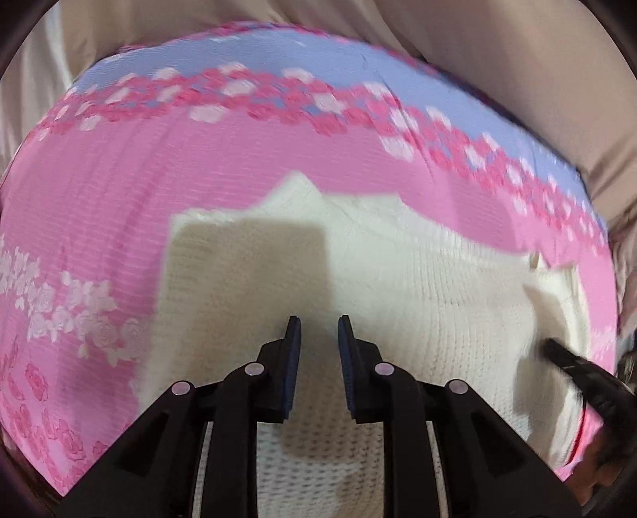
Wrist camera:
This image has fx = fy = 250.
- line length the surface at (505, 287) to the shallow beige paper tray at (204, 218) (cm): Not found
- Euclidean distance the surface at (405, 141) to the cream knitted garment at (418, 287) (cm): 16
